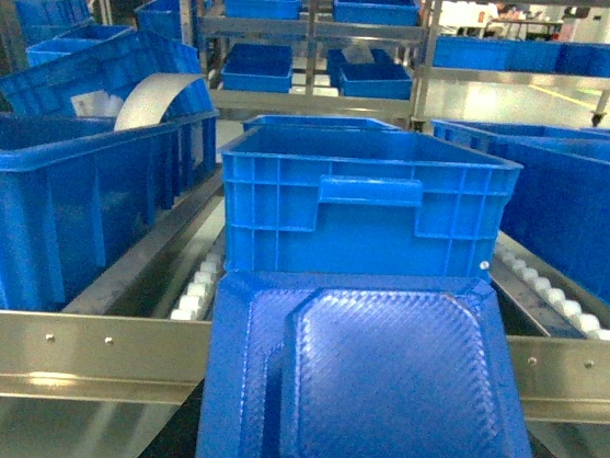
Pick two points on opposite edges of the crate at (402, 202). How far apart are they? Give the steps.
True size ~ 29.2 cm
Edges: (226, 197), (503, 206)
Size in the image = sqrt((503 - 226)**2 + (206 - 197)**2) = 277 px
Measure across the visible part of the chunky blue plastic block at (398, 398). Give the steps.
True size ~ 4.5 cm
Edges: (204, 398), (518, 398)
Size in the image = 518 - 204 = 314 px
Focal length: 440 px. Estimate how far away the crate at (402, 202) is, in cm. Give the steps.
Distance from the camera = focal length * true size / size in the image = 440 * 29.2 / 277 = 46.4 cm
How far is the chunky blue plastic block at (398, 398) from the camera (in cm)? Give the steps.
Distance from the camera = focal length * true size / size in the image = 440 * 4.5 / 314 = 6.3 cm
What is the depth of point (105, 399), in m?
0.462
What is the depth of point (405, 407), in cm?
6.1
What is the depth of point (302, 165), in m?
0.442
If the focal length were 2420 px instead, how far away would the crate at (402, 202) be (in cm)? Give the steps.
Distance from the camera = focal length * true size / size in the image = 2420 * 29.2 / 277 = 255.1 cm
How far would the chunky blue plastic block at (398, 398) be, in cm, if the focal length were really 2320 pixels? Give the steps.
Distance from the camera = focal length * true size / size in the image = 2320 * 4.5 / 314 = 33.2 cm
